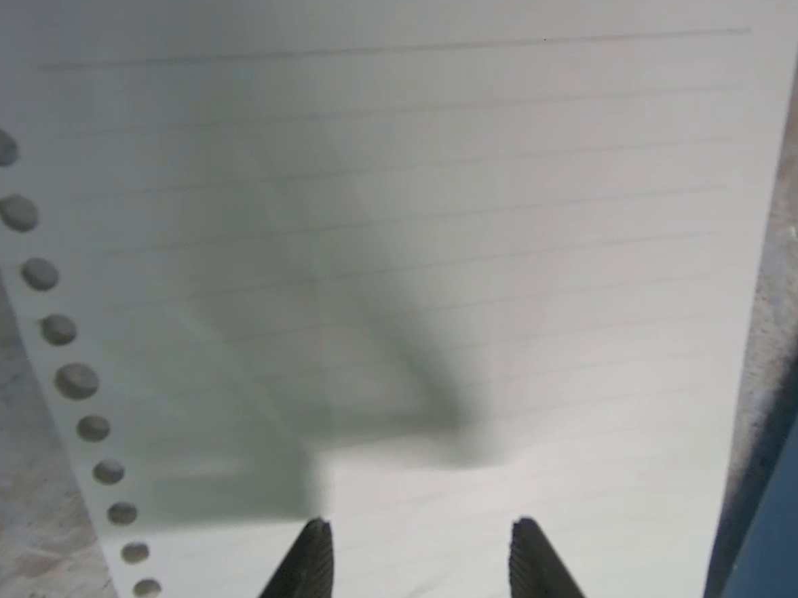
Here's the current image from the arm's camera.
Fingertips: closer than 1 inch to the lined page at (398, 191)?
Answer: Nope
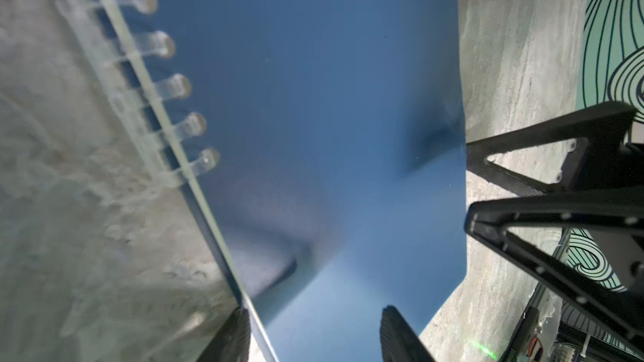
Fingertips: closer than 8 inches to the notebook?
Answer: Yep
